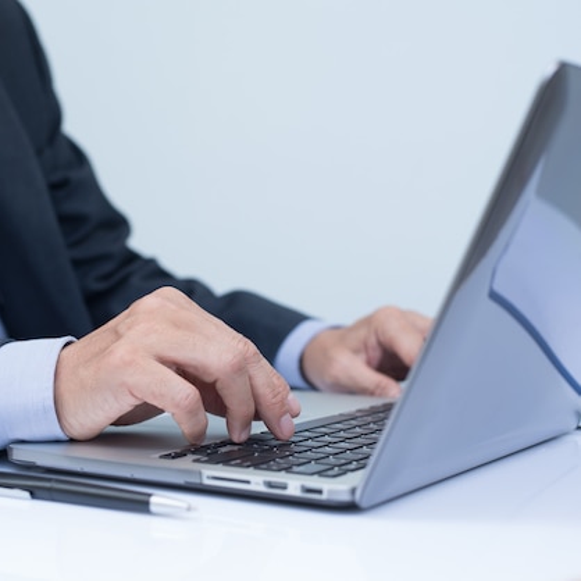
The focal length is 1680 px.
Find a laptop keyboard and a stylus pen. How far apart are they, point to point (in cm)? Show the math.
Laptop keyboard: at (302, 449), depth ≈ 98.8 cm
Stylus pen: at (67, 491), depth ≈ 93.9 cm
Difference across the image ≈ 13.7 cm
Depth difference = 98.8 − 93.9 = 4.9 cm
Total distance = √(difference across the image² + depth difference²) = √(13.7² + 4.9²) = 14.5 cm
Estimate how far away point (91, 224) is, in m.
1.776
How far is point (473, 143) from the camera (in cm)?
204.2
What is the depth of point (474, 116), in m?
2.042
